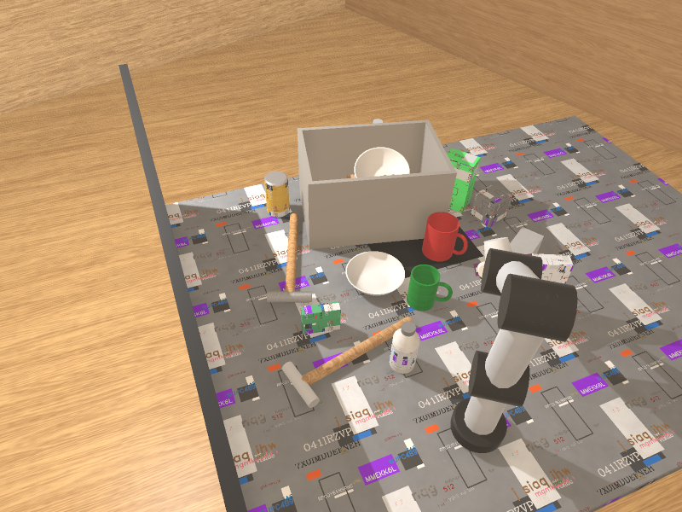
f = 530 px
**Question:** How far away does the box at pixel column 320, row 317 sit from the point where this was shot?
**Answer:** 4.0 ft

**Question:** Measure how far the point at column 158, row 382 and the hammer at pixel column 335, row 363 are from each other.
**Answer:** 3.7 ft

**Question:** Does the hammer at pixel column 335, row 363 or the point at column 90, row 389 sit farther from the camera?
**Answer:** the point at column 90, row 389

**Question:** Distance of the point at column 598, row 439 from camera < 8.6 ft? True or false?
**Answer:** true

